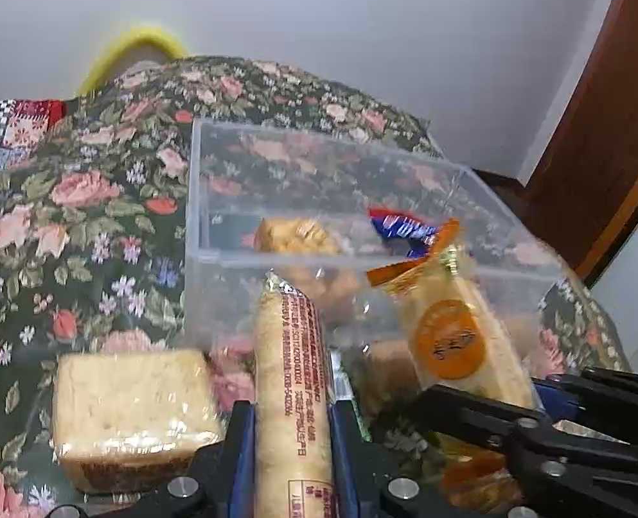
foreground pick, pixel 475,51 vs pixel 166,317 - pixel 166,317
pixel 216,113 distance from viewpoint - 54.5 cm
distance to pixel 494,247 minus distance to pixel 482,362 - 17.6 cm
pixel 482,362–pixel 494,247 distance - 20.3 cm
dist pixel 293,416 to pixel 475,51 - 198.8 cm
pixel 362,185 distance from viewpoint - 33.8 cm
distance from camera to pixel 293,416 - 10.1 cm
